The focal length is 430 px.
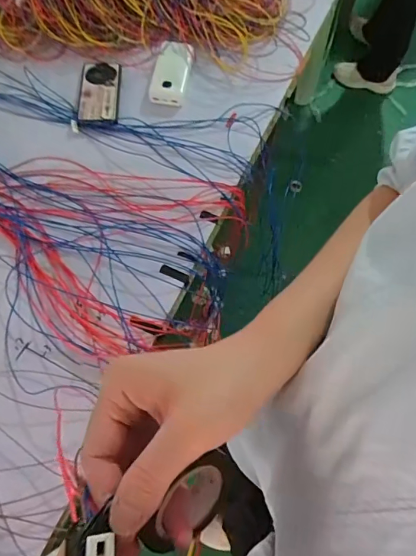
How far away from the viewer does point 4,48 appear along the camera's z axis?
2.767ft

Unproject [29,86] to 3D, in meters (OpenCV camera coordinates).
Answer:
(-0.337, -0.361, 0.819)

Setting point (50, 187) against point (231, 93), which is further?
point (231, 93)

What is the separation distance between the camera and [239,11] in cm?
85.0

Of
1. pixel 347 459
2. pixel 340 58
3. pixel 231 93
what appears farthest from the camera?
pixel 340 58

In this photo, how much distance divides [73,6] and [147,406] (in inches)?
34.68

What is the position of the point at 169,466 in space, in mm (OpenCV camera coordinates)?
(-18, 90, 205)

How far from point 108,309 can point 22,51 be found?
1.841 ft

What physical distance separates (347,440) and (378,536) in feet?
0.140

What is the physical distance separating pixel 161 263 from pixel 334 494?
509mm

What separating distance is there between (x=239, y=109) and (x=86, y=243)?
38.0cm

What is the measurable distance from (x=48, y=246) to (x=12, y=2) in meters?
0.494

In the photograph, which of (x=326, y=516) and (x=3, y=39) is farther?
(x=3, y=39)

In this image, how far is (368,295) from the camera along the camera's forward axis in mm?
228

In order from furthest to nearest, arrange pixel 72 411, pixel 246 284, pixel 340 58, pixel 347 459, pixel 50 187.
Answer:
1. pixel 340 58
2. pixel 246 284
3. pixel 50 187
4. pixel 72 411
5. pixel 347 459

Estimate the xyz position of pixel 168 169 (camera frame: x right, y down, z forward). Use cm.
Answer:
(-6.9, -18.8, 75.4)

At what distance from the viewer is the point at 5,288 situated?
2.170ft

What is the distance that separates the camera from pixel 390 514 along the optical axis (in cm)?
18.7

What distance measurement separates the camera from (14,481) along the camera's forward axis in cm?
55.1

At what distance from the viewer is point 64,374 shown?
618 millimetres

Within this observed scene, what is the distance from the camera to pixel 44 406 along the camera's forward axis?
0.590 meters

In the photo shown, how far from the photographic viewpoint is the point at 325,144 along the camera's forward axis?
1785mm

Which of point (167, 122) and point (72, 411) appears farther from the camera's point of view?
point (167, 122)
